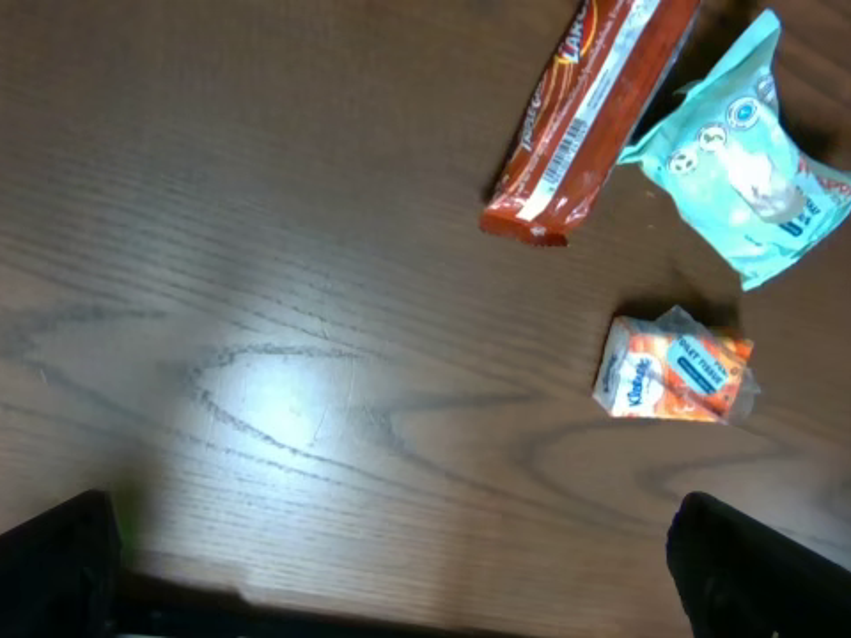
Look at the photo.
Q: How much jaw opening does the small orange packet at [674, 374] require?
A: approx. 3.0in
